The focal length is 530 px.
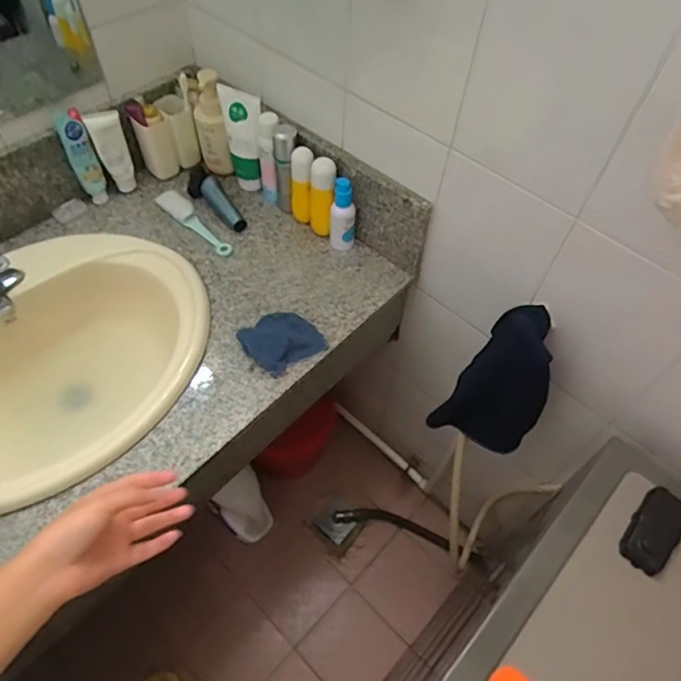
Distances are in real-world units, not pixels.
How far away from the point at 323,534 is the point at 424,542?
283 mm

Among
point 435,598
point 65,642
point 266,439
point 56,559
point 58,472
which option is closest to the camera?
point 56,559

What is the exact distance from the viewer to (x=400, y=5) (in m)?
0.676

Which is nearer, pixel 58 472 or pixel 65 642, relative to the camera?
pixel 58 472

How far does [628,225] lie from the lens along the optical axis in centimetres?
64.4

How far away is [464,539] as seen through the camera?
4.252 ft

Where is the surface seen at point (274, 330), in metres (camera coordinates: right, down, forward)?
(-0.106, -0.016, 0.855)

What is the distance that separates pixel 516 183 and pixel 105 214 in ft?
2.556

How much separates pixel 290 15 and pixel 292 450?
1.133 m

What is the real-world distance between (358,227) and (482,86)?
0.343 meters

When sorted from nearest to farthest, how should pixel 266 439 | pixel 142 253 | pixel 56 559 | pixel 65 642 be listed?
pixel 56 559, pixel 266 439, pixel 142 253, pixel 65 642

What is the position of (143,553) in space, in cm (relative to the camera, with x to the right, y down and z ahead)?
(-18.8, 20.3, 50.6)

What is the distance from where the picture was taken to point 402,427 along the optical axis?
1.542 metres

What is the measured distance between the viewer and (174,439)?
0.760 metres

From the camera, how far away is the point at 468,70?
2.140 ft

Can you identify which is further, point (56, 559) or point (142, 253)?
point (142, 253)

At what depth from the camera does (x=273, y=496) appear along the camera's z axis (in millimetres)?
1656

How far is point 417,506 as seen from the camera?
5.052 ft

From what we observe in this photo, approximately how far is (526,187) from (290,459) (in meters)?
1.099

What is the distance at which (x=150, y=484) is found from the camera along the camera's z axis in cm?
49.9

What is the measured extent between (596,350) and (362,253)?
429 millimetres

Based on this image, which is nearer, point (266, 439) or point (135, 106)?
point (266, 439)

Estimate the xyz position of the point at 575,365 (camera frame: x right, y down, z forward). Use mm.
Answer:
(372, 39, 833)
